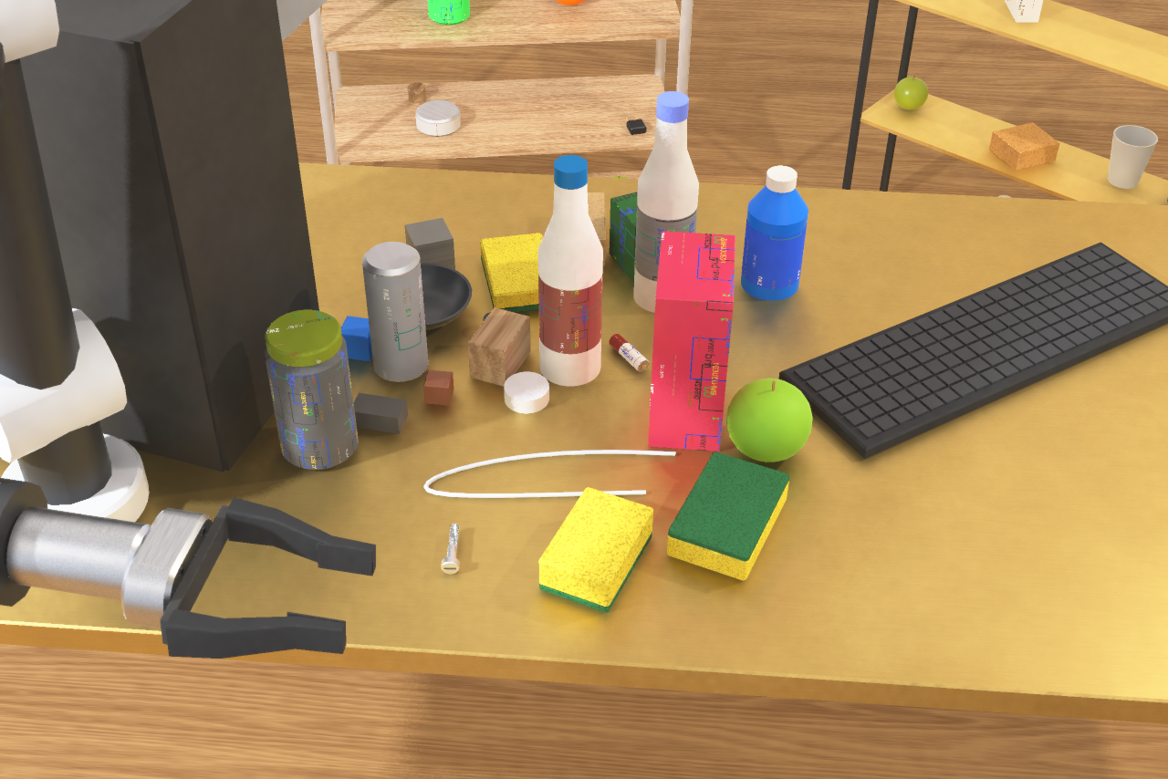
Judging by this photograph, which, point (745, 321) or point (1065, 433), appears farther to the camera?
point (745, 321)

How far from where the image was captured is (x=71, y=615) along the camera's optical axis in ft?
3.863

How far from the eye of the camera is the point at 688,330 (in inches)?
48.98

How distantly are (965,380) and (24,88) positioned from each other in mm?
871

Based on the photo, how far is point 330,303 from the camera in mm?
1499

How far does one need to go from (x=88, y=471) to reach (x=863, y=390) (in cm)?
70.2

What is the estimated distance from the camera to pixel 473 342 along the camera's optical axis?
1379 millimetres

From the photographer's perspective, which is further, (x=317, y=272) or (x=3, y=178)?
(x=317, y=272)

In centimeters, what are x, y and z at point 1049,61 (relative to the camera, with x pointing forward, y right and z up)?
(351.9, 113.1, 79.6)

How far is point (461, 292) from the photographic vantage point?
1491mm

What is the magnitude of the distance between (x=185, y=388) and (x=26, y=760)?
973mm

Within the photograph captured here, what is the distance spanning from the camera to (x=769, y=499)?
4.076 feet

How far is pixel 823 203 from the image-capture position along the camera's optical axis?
5.409 ft

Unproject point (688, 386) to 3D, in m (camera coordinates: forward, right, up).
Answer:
(1.284, 0.093, 0.003)

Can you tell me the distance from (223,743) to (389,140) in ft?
4.036

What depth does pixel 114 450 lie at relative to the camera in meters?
1.276

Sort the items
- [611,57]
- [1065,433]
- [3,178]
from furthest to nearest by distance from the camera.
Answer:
[611,57] → [1065,433] → [3,178]
